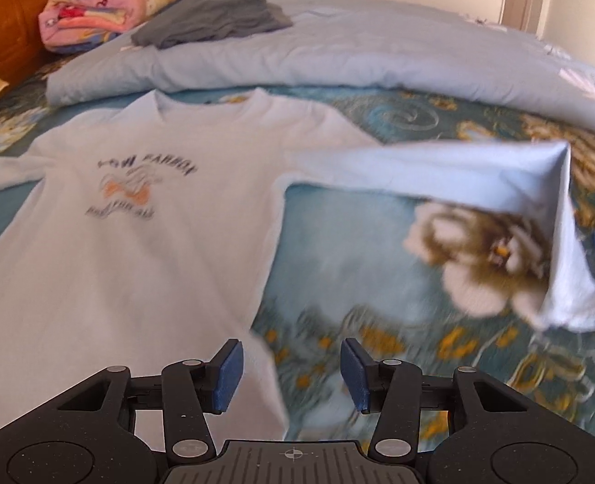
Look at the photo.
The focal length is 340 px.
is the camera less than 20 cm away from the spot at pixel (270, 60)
No

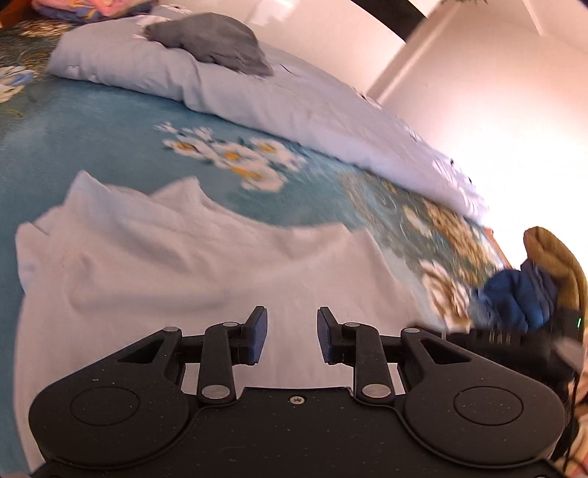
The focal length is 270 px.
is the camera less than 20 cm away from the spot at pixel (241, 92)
No

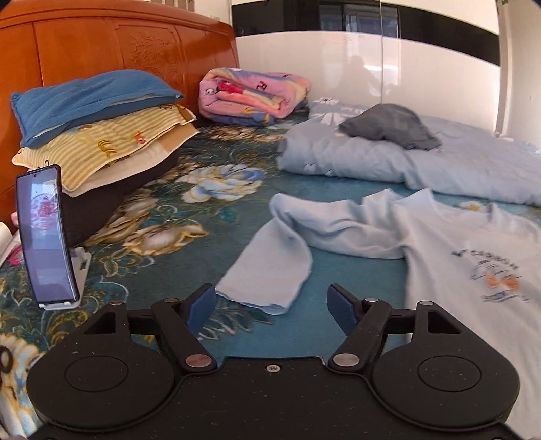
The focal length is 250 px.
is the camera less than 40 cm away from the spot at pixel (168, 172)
No

